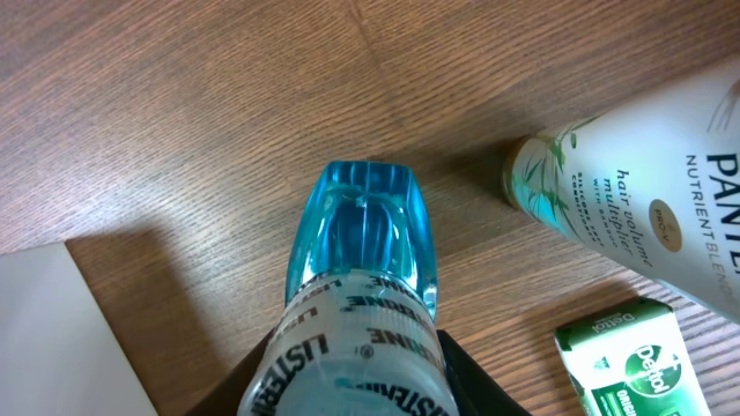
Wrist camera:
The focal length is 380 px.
Align with the box at (x=620, y=346): left or right? Going by the photo, right.
What's the approach distance from the fingertips to the box at (x=620, y=346), in cm? That'd be 7.2 cm.
In the gripper's camera frame: up or down to point at the box at (x=620, y=346)? The gripper should go down.
